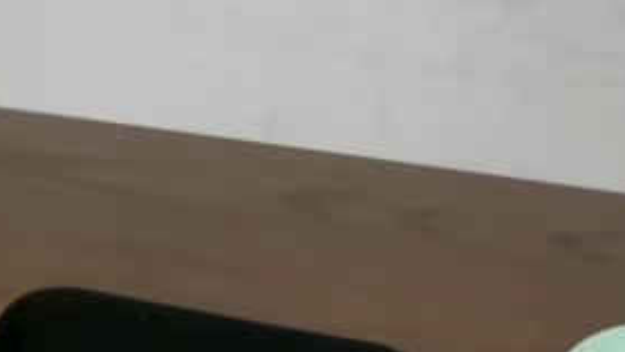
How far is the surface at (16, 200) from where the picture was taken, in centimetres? 48.5
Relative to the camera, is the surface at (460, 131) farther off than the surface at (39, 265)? Yes.
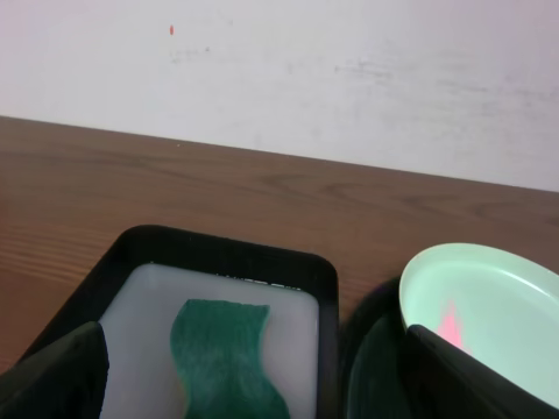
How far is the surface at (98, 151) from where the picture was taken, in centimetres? 54.3
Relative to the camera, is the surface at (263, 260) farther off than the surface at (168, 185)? No.
